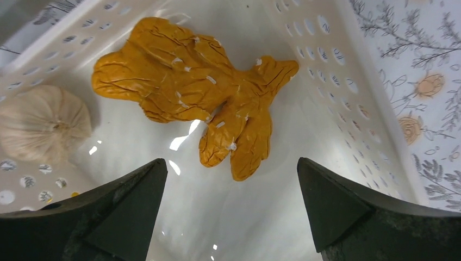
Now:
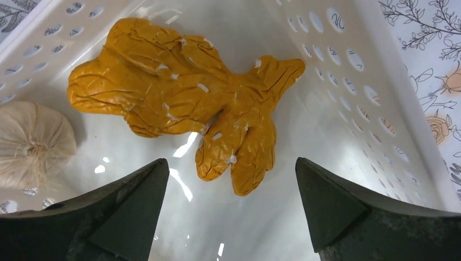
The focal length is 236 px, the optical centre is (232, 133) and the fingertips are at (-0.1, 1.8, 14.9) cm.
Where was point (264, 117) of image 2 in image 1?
[262, 109]
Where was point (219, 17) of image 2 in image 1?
[225, 21]
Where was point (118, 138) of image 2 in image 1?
[129, 125]
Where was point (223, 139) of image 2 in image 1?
[226, 128]
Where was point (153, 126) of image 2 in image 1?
[165, 112]
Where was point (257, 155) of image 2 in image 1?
[255, 144]
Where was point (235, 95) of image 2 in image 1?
[238, 88]
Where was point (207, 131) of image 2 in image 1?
[211, 119]
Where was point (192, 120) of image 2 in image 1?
[200, 108]
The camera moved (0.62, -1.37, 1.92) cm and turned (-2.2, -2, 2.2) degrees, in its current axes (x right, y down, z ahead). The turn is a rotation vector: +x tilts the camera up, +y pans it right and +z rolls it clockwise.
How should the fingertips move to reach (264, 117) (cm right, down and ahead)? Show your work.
Match in image 1: (262, 109)
Lens distortion: small
Without the rotation = (262, 109) rotated by (2.2, 2, -2.2) degrees = (269, 98)
Parallax in y = 98 − 117 = -19 px
Pixels from centre = 98 − 133 = -35 px
Depth = (focal length × move down − pixels from centre × move ahead) ÷ parallax = (236 × (-1.37) − (-35) × 1.92) ÷ (-19) = (-323.32 − (-67.2)) ÷ (-19) = -256.12 ÷ (-19) = 13.5 cm
Right of the camera = (x − centre x) × depth ÷ focal length = (264 − 232) × 13.5 ÷ 236 = 1.8 cm
Down from the camera = (y − centre y) × depth ÷ focal length = (117 − 133) × 13.5 ÷ 236 = -0.9 cm
Offset = (right, down, depth) − fingertips = (1.8, -0.9, 13.5) − (-0.1, 1.8, 14.9) = (1.9, -2.7, -1.4) cm
Between the fingers? no
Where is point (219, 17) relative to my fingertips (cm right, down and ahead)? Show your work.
Match in image 1: (225, 21)
Lens distortion: small, but the parallax is too slight for a reliable depth
Estimated depth ≈ 13.4 cm
Right of the camera = (x − centre x) × depth ÷ focal length = (219 − 232) × 13.4 ÷ 236 = -0.7 cm
Down from the camera = (y − centre y) × depth ÷ focal length = (17 − 133) × 13.4 ÷ 236 = -6.6 cm
Offset = (right, down, depth) − fingertips = (-0.7, -6.6, 13.4) − (-0.1, 1.8, 14.9) = (-0.6, -8.4, -1.5) cm
Between the fingers? no
